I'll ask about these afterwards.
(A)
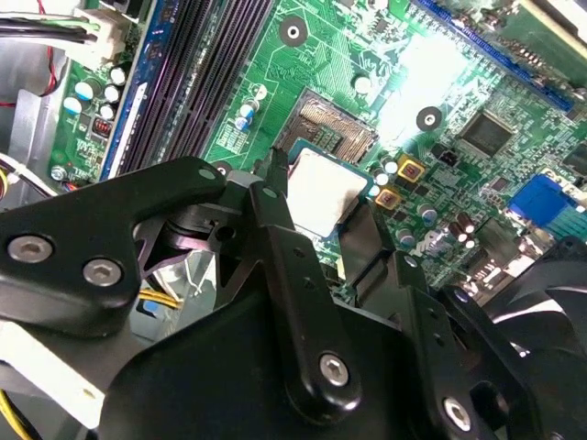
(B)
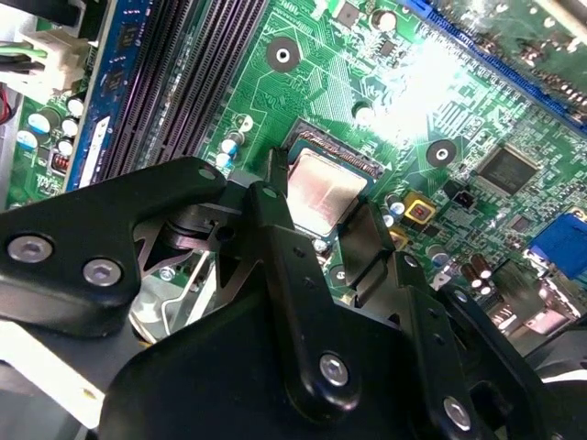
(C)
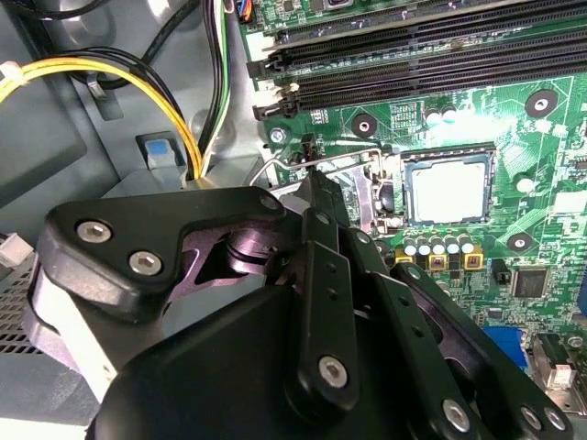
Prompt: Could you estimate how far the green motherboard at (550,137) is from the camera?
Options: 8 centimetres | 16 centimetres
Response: 16 centimetres

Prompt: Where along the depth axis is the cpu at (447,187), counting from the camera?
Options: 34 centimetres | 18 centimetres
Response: 18 centimetres

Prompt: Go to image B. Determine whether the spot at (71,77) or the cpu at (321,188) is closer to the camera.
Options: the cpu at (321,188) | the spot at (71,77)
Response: the spot at (71,77)

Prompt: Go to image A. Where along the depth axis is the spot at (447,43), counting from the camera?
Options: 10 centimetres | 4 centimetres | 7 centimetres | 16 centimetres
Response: 16 centimetres

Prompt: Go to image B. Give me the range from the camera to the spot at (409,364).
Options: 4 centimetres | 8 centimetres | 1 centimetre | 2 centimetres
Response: 8 centimetres

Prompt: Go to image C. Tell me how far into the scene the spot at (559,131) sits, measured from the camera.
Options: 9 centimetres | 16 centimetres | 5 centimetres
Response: 16 centimetres

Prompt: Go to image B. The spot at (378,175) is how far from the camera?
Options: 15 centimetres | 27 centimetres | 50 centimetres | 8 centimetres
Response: 15 centimetres

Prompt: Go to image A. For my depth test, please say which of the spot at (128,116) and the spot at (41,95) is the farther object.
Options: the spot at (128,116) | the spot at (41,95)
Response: the spot at (41,95)

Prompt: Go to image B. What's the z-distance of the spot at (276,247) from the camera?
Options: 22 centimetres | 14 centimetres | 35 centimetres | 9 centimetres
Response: 9 centimetres

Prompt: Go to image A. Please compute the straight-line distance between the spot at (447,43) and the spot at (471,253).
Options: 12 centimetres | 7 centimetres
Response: 12 centimetres

